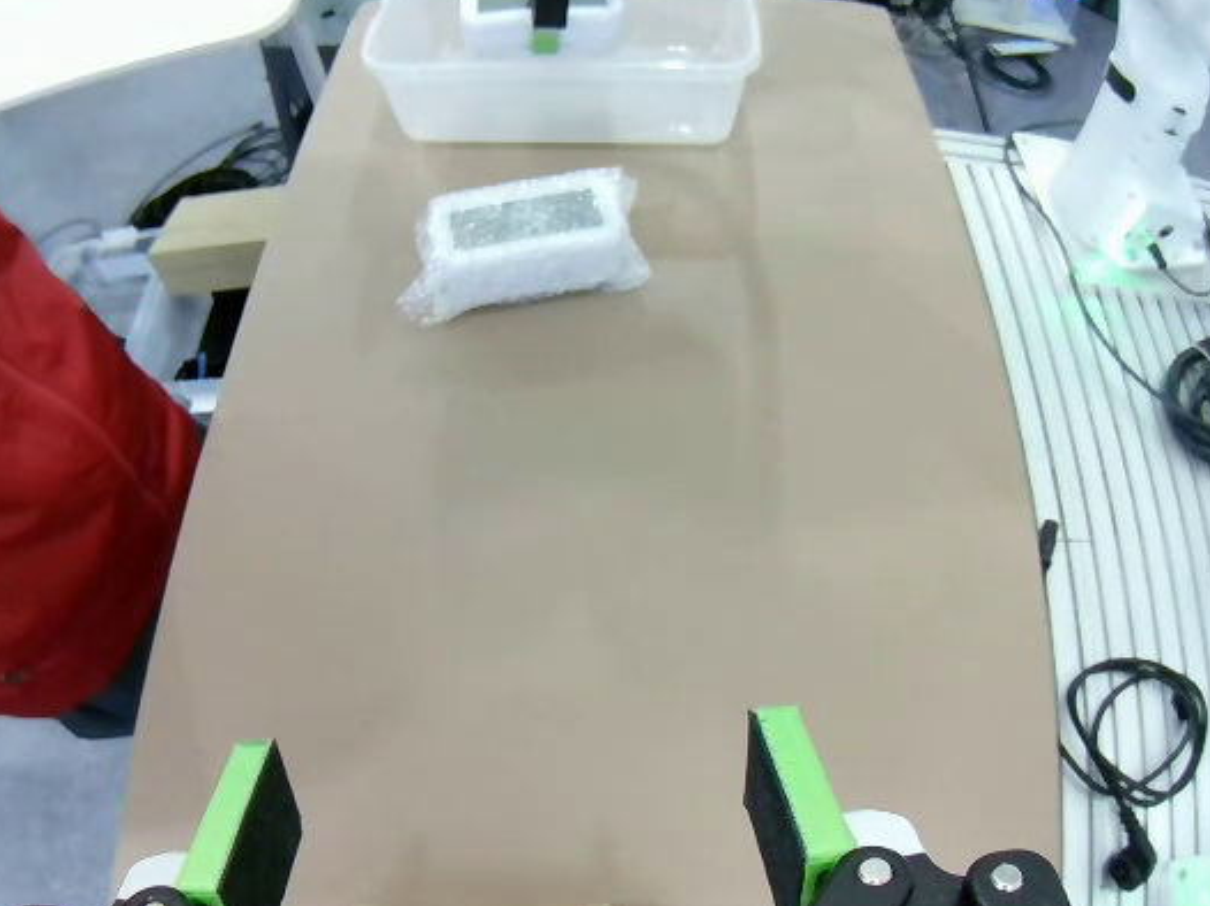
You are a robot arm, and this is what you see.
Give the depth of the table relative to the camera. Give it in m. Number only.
0.512
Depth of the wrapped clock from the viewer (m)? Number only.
0.568
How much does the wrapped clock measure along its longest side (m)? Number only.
0.153
